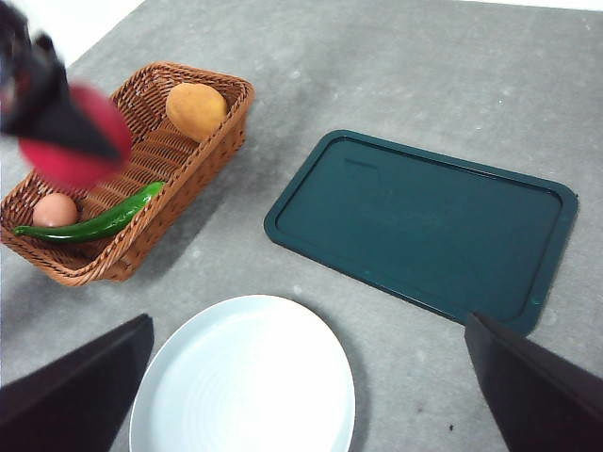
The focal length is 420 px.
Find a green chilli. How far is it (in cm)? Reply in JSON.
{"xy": [94, 222], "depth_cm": 45.9}
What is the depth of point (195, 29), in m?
0.716
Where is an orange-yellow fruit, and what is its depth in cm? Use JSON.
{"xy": [196, 109], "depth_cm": 48.4}
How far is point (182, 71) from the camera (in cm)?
53.9
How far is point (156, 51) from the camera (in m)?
0.707
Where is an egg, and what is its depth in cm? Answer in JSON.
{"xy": [55, 209], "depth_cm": 47.1}
